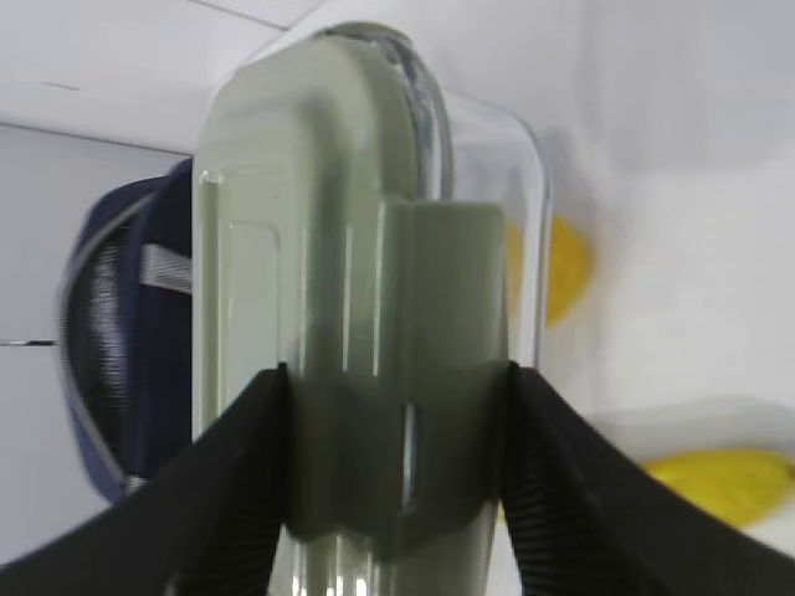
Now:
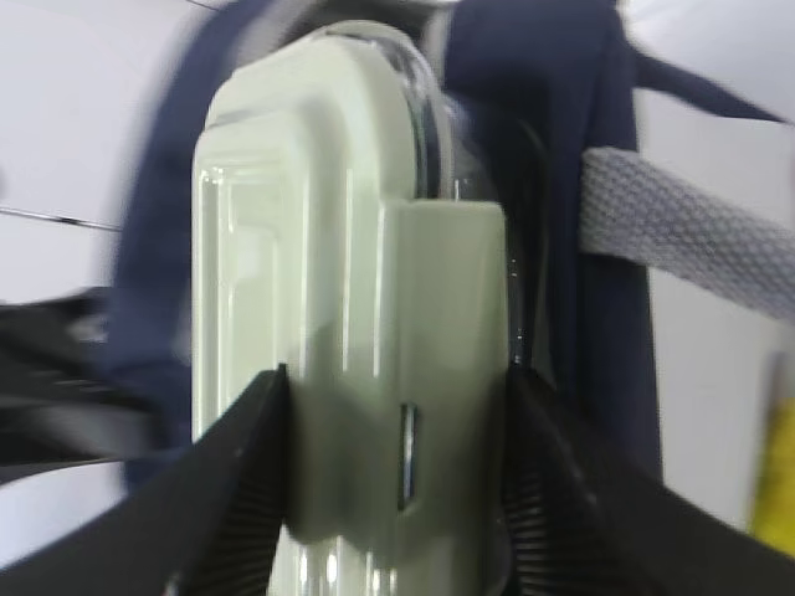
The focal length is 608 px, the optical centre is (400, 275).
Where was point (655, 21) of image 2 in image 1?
hidden
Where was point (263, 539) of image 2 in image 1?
on the gripper
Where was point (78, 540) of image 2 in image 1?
on the gripper
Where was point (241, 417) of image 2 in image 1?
on the gripper
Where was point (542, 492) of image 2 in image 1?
on the gripper
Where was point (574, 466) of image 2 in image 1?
on the gripper
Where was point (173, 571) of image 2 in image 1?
on the gripper
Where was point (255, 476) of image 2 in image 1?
on the gripper
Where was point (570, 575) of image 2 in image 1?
on the gripper
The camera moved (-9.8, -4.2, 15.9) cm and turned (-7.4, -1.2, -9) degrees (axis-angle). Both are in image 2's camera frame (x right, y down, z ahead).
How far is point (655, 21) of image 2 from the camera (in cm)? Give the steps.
Match in image 1: hidden, so can't triangulate
Depth by eye ≈ 32.1 cm
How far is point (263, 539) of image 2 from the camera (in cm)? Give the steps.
Match in image 1: it moves with the camera, so can't triangulate
Depth by eye ≈ 9.2 cm
